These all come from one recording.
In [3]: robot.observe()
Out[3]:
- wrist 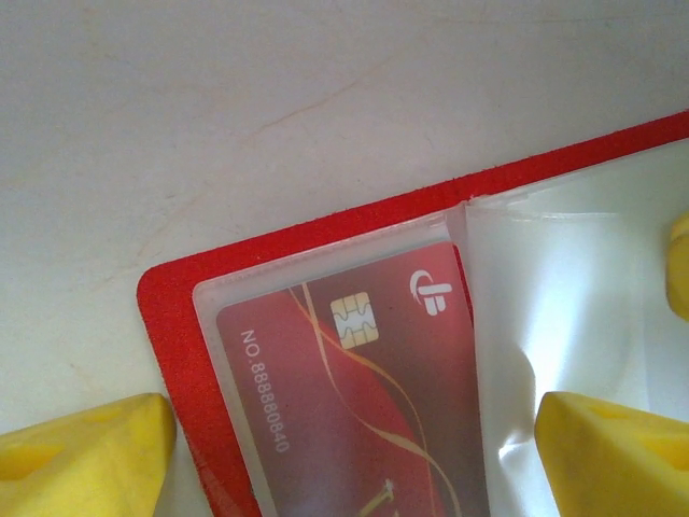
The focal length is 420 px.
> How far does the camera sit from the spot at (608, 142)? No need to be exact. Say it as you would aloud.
Eleven centimetres.
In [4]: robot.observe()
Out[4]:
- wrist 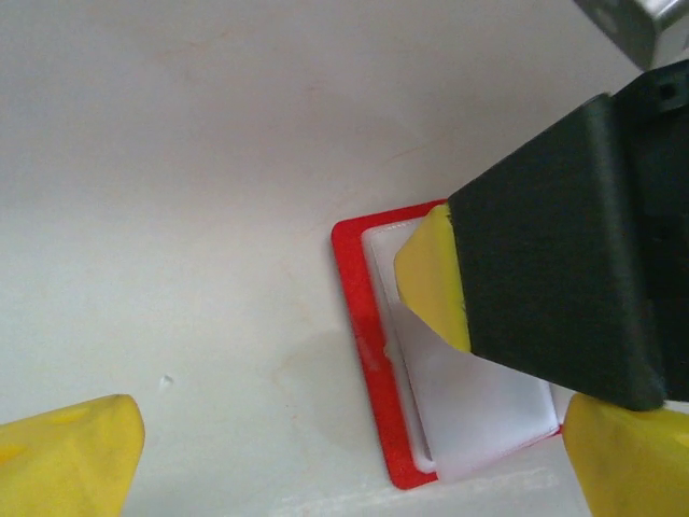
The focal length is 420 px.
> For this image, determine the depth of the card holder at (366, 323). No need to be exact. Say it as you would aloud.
Seventeen centimetres.
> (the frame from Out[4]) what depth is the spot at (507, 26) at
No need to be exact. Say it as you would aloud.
Twenty centimetres.
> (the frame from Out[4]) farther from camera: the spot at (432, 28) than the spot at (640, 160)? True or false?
True.
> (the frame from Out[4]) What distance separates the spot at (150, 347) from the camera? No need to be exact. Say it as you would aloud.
Sixteen centimetres.
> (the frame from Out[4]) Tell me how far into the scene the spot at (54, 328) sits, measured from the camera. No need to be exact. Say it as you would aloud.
Fifteen centimetres.
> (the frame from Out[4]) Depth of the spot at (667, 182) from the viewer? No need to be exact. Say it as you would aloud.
Eight centimetres.
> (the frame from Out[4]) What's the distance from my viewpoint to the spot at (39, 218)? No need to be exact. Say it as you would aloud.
Sixteen centimetres.
